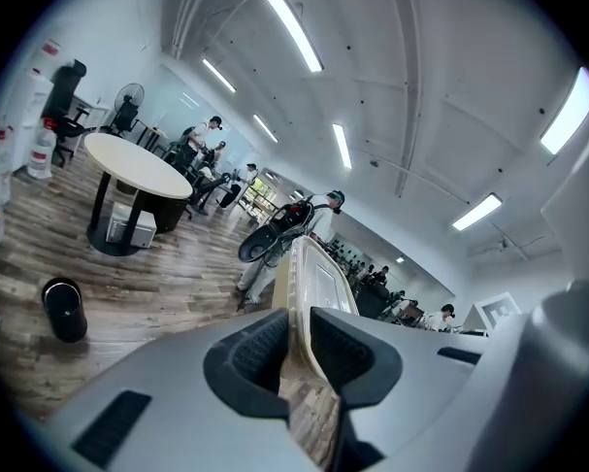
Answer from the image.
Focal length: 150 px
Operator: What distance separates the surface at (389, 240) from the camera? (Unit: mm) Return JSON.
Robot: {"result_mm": 4117}
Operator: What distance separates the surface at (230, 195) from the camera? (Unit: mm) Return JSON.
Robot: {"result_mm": 4348}
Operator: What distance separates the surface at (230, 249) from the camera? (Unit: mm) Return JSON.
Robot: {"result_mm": 2650}
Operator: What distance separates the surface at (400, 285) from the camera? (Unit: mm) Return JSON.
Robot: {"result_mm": 4154}
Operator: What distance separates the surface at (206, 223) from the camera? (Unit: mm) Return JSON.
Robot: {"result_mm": 2774}
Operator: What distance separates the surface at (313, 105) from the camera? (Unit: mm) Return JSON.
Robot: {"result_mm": 3416}
